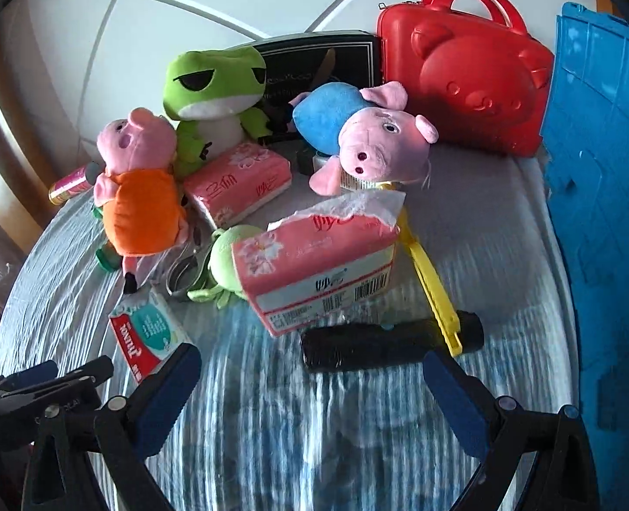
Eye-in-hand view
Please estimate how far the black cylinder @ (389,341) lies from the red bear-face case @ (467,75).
14.0 in or so.
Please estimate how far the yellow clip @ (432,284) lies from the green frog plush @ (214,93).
11.3 in or so.
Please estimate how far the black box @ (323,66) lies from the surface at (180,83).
7.9 in or so.
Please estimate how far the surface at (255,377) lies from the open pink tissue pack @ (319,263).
4.6 in or so.
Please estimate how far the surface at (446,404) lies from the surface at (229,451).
7.1 in or so.
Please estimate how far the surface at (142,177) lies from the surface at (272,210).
6.5 in or so.
